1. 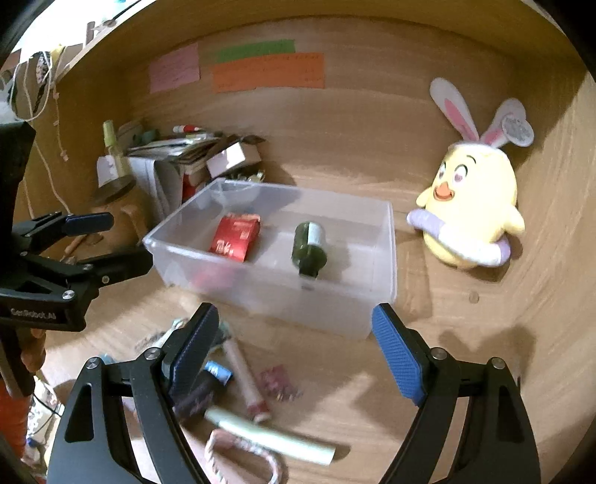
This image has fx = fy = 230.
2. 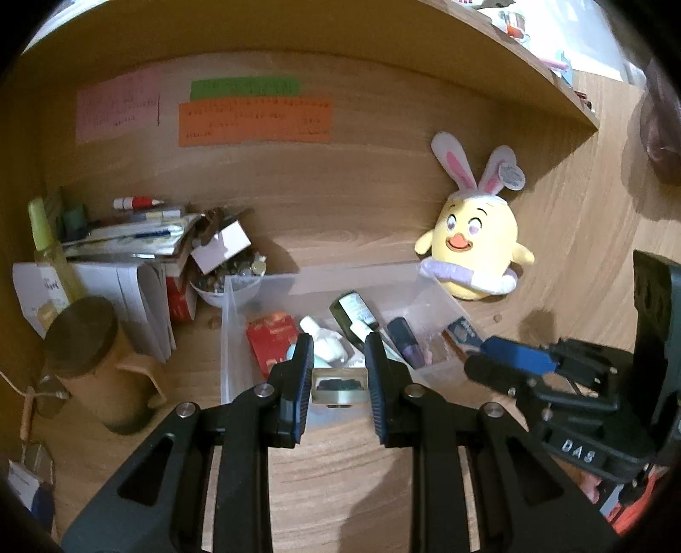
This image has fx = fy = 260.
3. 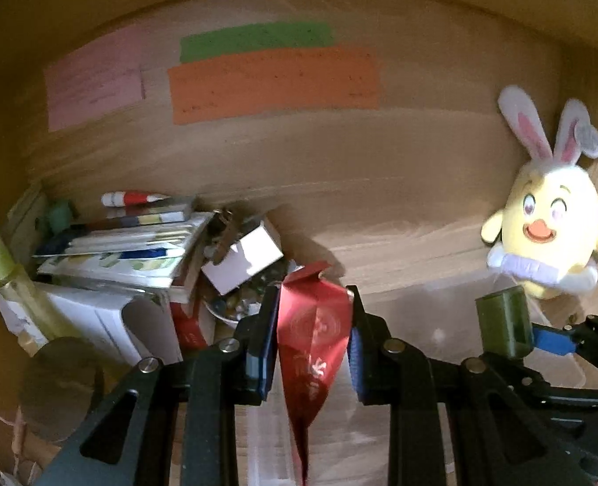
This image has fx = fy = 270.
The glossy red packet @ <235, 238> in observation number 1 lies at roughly 30.4 cm from the camera.
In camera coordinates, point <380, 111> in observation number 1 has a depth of 30.2 cm.
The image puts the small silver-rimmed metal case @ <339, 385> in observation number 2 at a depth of 11.1 cm.
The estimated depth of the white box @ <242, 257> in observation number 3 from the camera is 23.9 cm.
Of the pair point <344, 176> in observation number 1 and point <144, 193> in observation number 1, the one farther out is point <344, 176> in observation number 1.
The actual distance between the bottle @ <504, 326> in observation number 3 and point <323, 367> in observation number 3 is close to 14.3 cm.
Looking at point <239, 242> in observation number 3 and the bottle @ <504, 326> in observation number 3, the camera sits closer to the bottle @ <504, 326> in observation number 3.
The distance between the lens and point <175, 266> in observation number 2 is 25.1 cm.
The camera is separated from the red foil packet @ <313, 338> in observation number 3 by 8.7 cm.
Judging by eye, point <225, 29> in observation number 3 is 18.7 cm from the camera.
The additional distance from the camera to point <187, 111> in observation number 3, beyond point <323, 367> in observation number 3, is 14.5 cm.
